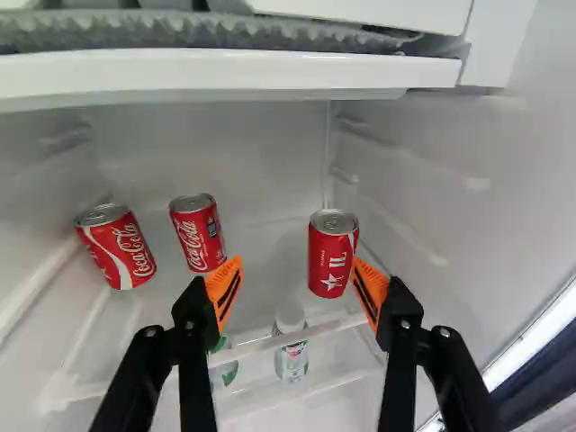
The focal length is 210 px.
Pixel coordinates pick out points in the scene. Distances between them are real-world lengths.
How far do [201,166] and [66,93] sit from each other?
28.9 cm

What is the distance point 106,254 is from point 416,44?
35.0cm

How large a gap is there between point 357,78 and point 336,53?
1.8 cm

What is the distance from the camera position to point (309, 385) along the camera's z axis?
355 mm

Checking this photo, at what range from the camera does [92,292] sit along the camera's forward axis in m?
0.26

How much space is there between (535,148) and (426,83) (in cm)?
8.8

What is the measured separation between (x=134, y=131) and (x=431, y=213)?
423mm

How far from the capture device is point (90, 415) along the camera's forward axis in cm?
20.7

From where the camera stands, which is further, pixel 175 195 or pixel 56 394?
pixel 175 195

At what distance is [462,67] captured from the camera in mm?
136

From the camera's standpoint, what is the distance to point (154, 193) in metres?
0.37

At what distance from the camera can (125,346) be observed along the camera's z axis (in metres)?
0.31

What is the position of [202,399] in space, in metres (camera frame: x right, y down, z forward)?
(-0.037, 0.069, 0.085)

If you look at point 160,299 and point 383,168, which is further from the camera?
point 160,299

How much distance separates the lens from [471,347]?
0.685ft

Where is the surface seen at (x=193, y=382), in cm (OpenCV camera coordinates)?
(-4.4, 6.7, 9.1)

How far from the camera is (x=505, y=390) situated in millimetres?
187

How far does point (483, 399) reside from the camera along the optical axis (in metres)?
0.08

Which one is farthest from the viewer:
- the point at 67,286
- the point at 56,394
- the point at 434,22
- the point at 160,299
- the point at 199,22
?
the point at 160,299

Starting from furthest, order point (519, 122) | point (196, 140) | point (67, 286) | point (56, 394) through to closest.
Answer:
point (196, 140), point (67, 286), point (56, 394), point (519, 122)

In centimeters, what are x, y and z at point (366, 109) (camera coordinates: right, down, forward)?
(10.0, -16.4, 30.3)

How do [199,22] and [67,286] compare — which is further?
[67,286]

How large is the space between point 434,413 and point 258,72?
1.328 ft
